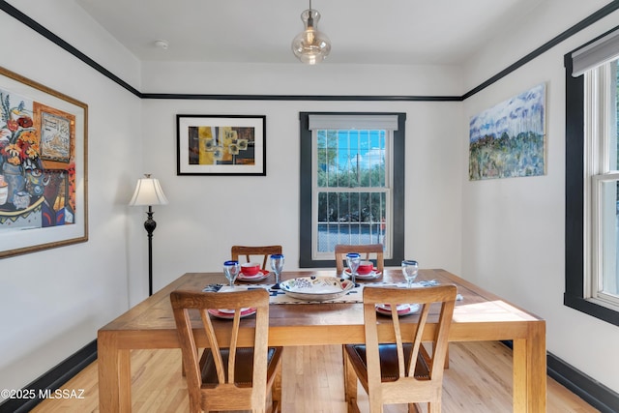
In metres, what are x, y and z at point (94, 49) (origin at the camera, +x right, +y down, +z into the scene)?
(-1.73, -1.26, 2.71)

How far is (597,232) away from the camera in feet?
6.91

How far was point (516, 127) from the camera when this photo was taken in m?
2.72

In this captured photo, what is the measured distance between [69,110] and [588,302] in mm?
3690

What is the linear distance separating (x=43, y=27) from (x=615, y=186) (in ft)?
12.1

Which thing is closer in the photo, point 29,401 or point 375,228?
point 29,401

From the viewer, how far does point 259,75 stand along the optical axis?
3529 mm

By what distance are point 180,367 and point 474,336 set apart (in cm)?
212

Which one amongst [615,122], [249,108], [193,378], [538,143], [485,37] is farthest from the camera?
[249,108]

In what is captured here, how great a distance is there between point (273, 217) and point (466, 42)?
8.19ft

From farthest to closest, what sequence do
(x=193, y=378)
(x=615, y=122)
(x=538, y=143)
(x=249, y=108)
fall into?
(x=249, y=108) > (x=538, y=143) > (x=615, y=122) > (x=193, y=378)

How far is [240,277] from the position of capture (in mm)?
2217

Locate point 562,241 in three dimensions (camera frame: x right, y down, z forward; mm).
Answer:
(1736, 239, 2312)

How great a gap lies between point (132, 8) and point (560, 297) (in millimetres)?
3706

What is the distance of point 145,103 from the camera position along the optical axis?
350 centimetres

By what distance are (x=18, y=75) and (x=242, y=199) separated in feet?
6.58

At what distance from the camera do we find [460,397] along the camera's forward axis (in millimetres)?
2164

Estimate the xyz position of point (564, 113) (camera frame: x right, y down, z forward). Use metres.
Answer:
(1.72, -0.63, 2.28)

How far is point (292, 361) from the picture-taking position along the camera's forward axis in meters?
2.68

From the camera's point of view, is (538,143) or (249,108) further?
(249,108)

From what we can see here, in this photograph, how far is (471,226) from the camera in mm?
3488

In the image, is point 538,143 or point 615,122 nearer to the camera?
point 615,122

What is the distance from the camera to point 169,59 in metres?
3.43
